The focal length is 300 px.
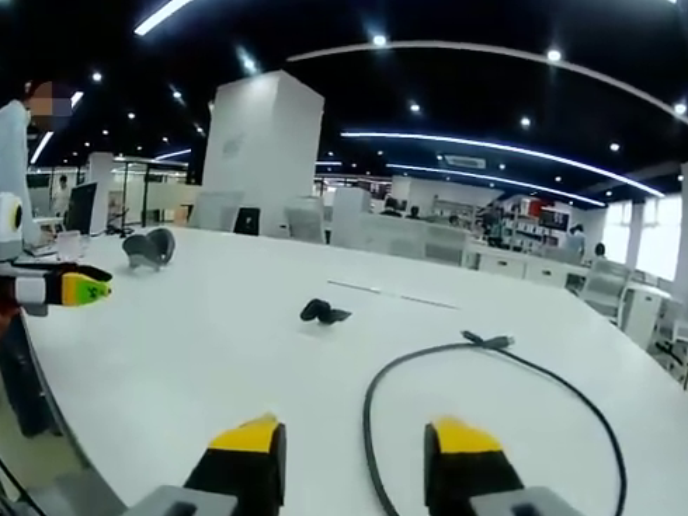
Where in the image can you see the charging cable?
(369, 408)

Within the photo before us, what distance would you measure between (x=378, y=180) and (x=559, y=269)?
12.866 feet

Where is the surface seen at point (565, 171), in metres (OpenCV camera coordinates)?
(4.557, -1.913, 4.714)

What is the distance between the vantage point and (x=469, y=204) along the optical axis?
5334 millimetres

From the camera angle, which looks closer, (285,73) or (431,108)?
(285,73)

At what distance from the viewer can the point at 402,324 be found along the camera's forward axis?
43.6 centimetres

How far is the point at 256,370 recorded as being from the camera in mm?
263

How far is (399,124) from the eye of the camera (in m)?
4.68

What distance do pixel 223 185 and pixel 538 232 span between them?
15.995ft

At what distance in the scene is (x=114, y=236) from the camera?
108.7 cm

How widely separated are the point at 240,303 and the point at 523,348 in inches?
17.48

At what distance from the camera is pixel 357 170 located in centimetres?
544.7

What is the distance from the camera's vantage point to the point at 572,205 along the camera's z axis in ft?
16.31

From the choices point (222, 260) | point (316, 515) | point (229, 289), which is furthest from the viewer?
point (222, 260)

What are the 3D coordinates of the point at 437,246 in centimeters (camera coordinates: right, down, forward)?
(74.7, -10.2, 229.3)

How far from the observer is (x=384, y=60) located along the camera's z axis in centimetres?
281.9

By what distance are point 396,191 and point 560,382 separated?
533.6 centimetres

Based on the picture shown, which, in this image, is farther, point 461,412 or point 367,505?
point 461,412
